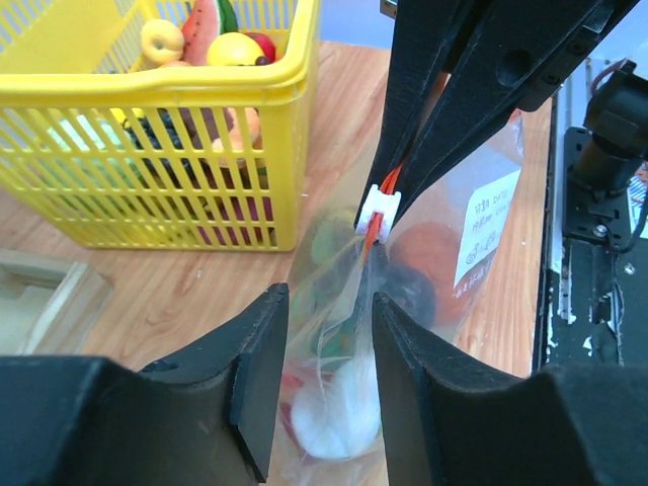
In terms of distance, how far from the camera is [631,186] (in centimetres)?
48.3

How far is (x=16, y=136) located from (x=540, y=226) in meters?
0.522

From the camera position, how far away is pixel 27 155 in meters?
0.316

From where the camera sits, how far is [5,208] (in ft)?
1.662

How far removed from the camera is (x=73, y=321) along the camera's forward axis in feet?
1.241

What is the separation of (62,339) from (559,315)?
0.484m

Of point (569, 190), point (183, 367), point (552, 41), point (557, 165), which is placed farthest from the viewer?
point (557, 165)

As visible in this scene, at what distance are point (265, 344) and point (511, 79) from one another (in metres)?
0.098

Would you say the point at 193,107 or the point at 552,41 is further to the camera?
the point at 193,107

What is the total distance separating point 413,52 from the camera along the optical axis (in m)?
0.114

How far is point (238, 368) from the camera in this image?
77 millimetres

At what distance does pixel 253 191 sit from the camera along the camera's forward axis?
0.348 meters

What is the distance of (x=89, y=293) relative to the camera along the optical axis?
1.296ft

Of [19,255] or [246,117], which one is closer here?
[246,117]

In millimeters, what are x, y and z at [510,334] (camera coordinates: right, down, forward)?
(177, 86, 386)

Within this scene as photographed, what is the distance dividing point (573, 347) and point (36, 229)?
0.618 m

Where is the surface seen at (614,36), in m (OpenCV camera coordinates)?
(0.465, -0.343, 0.640)

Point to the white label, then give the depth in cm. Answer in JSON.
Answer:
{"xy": [486, 218], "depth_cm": 22.2}
